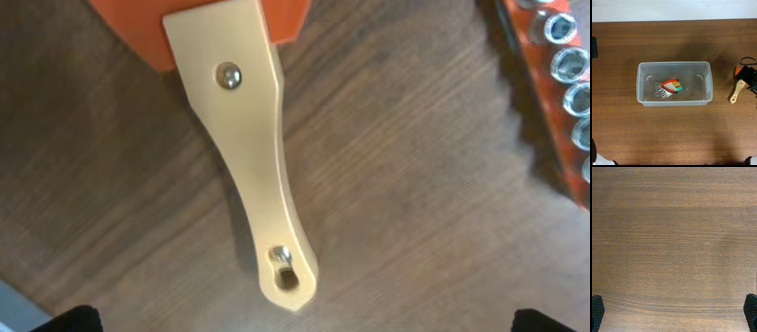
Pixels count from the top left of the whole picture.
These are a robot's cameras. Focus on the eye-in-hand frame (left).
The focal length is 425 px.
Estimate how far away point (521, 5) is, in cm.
13.8
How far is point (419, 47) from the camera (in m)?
0.16
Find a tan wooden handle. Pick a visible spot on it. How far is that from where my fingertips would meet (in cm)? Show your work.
Where the fingertips would meet: pixel (300, 328), depth ≈ 9.5 cm
Tan wooden handle: pixel (248, 134), depth ≈ 15.8 cm
Forward = object depth - fingertip depth = 15.8 - 9.5 = 6.3 cm
Right of the fingertips ≈ -2.0 cm
Down from the fingertips ≈ -4.9 cm
Total distance = √(forward² + right² + down²) = √(6.3² + (-2.0)² + (-4.9)²) = 8.2 cm
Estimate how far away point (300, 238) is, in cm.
18.0
